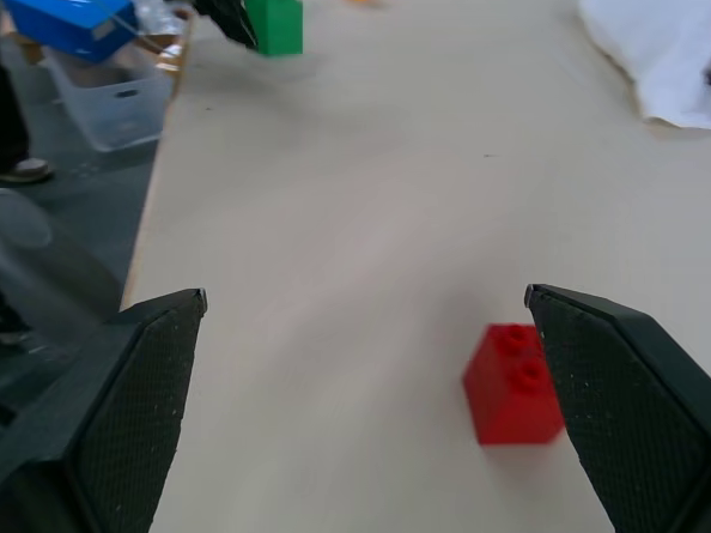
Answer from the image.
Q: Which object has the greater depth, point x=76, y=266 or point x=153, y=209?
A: point x=76, y=266
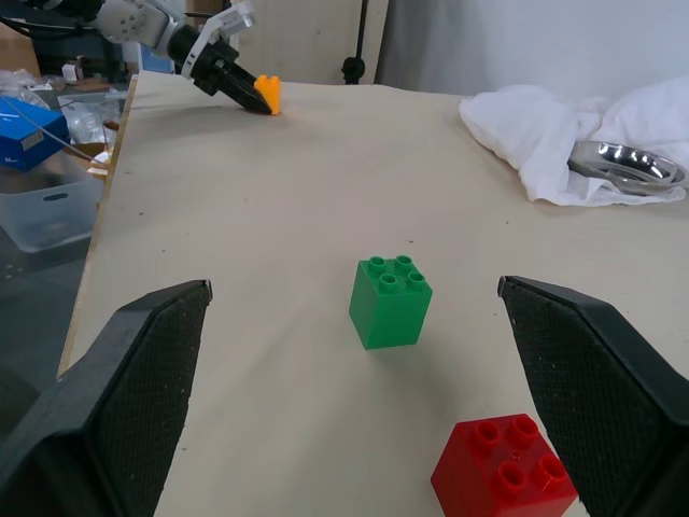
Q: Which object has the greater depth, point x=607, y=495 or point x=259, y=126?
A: point x=259, y=126
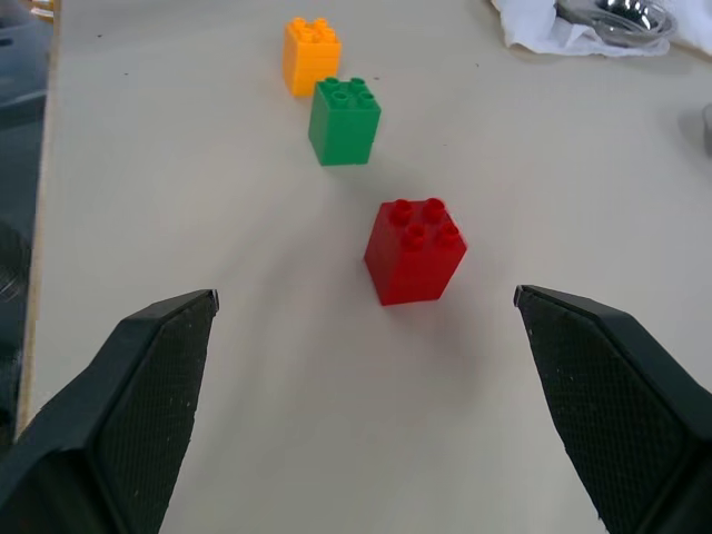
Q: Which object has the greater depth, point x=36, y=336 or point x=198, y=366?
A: point x=36, y=336
